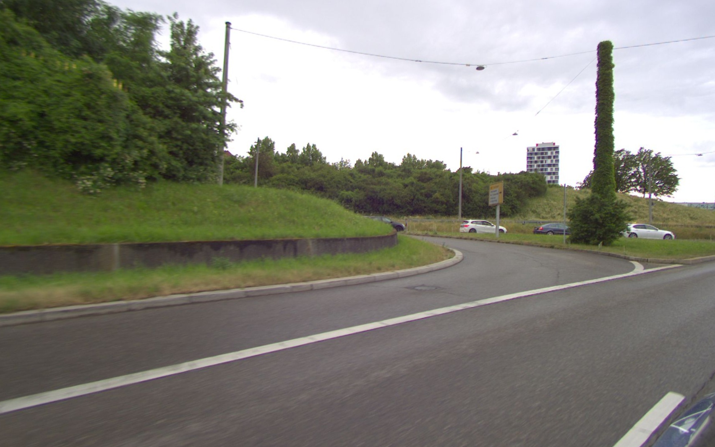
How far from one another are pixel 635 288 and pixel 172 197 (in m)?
12.3

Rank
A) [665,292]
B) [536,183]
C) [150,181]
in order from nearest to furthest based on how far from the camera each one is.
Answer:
[665,292] < [150,181] < [536,183]

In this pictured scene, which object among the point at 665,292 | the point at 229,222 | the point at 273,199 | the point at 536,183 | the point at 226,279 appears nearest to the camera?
the point at 226,279

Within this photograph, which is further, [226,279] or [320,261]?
[320,261]

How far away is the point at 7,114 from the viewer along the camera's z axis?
10.3 meters

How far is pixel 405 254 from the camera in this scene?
45.6 feet

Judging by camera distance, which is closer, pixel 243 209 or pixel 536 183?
pixel 243 209

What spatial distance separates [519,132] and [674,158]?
190 feet

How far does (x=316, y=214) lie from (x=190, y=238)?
5871mm

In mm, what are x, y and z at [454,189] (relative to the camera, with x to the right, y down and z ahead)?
(14844, -4962, 64295)

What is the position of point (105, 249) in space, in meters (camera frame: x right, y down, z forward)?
(-5.17, 0.51, 8.46)

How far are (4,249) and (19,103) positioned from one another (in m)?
5.16

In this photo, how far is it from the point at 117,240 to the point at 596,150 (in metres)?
25.7

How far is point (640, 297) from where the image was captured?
8.42 m

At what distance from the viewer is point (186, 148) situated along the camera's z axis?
14801 mm

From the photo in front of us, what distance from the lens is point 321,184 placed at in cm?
6422

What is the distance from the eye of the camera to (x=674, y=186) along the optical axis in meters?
76.6

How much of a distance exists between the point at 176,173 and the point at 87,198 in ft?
11.6

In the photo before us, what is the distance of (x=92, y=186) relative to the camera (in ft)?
36.5

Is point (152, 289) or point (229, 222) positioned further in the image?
point (229, 222)

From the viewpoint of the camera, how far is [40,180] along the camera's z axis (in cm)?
1053

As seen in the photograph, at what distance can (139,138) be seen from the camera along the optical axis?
41.3 ft

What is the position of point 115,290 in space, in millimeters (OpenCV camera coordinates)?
(-4045, 1069, 6875)
